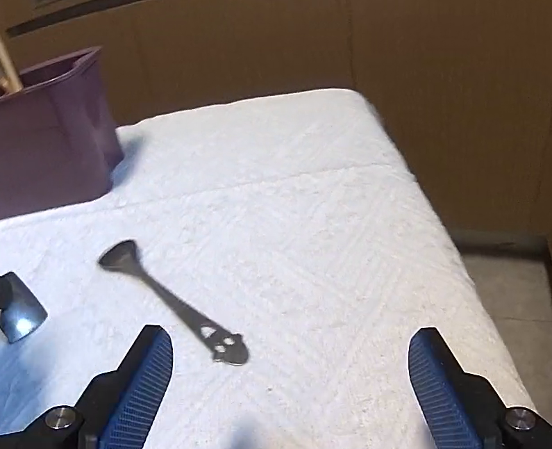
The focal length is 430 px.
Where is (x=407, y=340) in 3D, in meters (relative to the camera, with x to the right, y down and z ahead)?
(0.060, 0.053, 0.184)

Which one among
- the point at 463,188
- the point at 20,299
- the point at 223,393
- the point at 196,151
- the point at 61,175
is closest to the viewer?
the point at 223,393

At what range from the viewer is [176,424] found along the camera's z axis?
16.5cm

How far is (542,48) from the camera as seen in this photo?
1.836ft

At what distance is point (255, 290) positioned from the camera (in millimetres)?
223

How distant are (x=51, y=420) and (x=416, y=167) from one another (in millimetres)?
796

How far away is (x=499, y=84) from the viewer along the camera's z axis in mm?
629

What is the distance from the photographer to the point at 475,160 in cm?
73.2

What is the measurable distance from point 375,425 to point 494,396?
8.6 cm

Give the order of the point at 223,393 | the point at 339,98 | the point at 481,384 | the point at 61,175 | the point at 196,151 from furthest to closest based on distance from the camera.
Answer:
the point at 339,98, the point at 196,151, the point at 61,175, the point at 223,393, the point at 481,384

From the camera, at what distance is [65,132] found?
11.27 inches

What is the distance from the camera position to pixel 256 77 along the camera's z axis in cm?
77.6

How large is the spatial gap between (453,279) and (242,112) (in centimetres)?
27.5

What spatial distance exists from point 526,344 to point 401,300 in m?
0.67

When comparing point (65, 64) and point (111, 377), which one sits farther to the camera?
point (65, 64)

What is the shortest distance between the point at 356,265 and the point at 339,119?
0.603 feet

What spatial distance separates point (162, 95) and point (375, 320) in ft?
2.63

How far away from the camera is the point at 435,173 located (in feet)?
2.56

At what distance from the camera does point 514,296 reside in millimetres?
790

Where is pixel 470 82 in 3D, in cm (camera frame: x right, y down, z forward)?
(33.0, -24.1, 64.7)

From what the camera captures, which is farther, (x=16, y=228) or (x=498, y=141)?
(x=498, y=141)

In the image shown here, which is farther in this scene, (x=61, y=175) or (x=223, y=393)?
(x=61, y=175)

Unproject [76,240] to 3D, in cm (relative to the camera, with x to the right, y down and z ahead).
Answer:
(-14.2, 1.2, 28.2)
